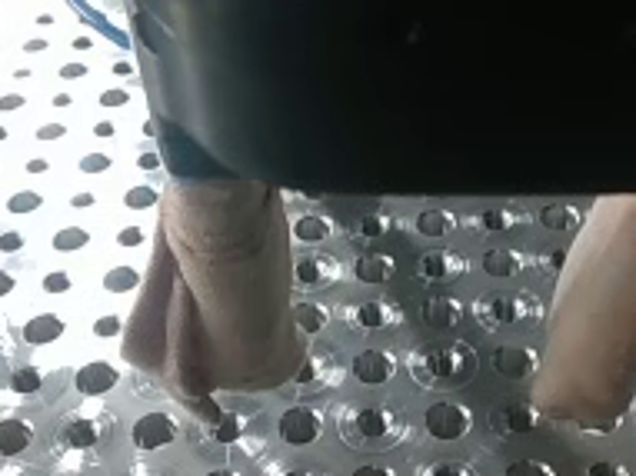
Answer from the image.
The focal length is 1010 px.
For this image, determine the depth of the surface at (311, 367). About 20.5 cm from the camera.
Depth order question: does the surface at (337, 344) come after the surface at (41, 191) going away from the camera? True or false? False
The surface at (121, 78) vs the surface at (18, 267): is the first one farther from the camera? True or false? True
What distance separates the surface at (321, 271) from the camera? Depth: 22.6 cm.
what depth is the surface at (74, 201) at 25.3 cm.
